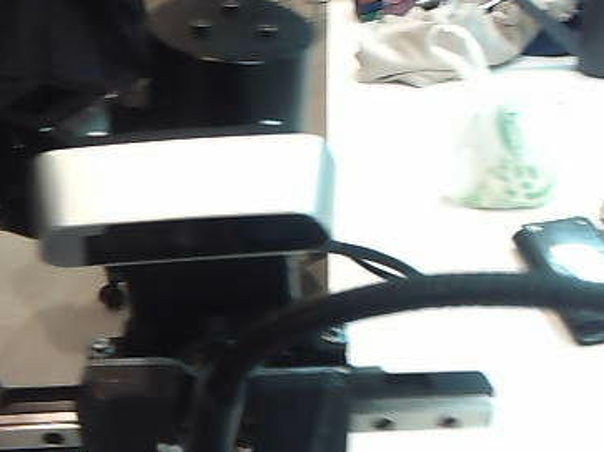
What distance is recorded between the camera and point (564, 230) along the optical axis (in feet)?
2.668

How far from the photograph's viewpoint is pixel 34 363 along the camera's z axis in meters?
2.098

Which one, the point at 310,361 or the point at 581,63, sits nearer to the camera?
the point at 310,361

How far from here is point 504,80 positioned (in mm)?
1236

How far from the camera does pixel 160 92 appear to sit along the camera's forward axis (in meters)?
0.261

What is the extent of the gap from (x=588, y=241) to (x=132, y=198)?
696 mm

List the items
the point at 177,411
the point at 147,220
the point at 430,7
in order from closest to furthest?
the point at 147,220, the point at 177,411, the point at 430,7

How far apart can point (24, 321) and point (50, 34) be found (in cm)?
110.3

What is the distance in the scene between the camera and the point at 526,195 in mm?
888

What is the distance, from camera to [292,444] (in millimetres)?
210

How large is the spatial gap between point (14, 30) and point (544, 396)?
1.266m

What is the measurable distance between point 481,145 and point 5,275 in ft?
6.754

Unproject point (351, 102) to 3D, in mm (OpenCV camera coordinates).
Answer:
(84, -209, 1270)

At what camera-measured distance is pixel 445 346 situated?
28.43 inches

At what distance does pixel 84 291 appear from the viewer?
2.369m

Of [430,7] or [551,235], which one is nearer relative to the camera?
[551,235]

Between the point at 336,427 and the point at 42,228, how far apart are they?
0.100 meters

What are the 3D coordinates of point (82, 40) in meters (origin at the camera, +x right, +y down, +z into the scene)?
(-0.434, -0.367, 1.465)

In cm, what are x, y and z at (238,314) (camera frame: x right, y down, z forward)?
(-2.0, 2.8, 23.8)

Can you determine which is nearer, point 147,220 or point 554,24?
point 147,220

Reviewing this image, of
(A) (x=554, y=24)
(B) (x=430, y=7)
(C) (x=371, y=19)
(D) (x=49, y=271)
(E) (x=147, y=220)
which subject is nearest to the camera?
(E) (x=147, y=220)

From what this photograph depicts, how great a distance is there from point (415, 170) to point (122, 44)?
0.716 meters

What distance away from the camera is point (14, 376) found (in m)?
2.061
